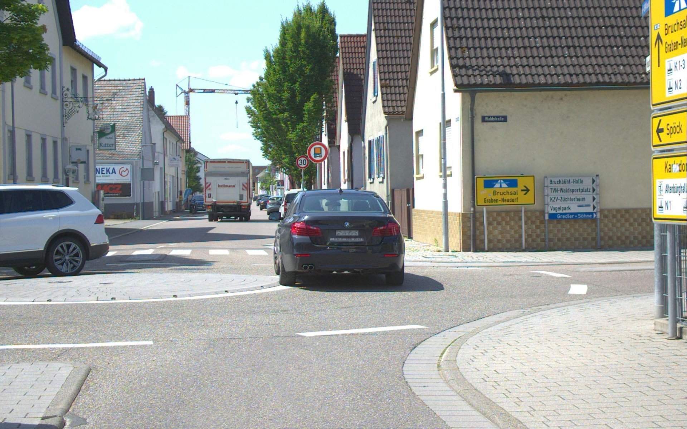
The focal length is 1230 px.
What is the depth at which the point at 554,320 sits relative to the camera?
13662 millimetres

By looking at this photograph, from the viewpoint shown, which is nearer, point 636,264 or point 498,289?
point 498,289

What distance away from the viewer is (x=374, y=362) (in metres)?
10.9

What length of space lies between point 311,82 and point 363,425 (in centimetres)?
4703

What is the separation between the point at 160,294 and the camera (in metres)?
16.8

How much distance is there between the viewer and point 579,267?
23.2 m

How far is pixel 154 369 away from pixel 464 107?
19845 mm

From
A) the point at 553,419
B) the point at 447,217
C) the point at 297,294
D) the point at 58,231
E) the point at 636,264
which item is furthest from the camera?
the point at 447,217

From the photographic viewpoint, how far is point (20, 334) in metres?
13.1

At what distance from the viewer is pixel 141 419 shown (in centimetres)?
805

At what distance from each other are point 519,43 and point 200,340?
60.2 ft

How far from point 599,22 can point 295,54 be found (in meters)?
27.3

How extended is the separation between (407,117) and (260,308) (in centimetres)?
2708

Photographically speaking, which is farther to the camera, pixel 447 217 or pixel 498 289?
pixel 447 217

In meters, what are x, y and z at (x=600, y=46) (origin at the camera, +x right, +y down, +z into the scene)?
(6.17, -3.88, 29.18)

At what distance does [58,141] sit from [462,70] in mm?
24155

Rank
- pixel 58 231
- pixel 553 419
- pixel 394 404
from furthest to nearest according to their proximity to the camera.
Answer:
pixel 58 231 > pixel 394 404 > pixel 553 419

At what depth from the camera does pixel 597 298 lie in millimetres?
16673

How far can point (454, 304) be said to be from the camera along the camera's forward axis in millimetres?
15874

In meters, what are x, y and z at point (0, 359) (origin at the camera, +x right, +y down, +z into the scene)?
(-3.12, 1.35, 11.22)

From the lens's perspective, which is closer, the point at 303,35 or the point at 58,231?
the point at 58,231

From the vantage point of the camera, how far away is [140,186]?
3109 inches

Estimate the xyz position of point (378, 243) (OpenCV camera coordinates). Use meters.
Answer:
(0.52, 0.47, 17.37)
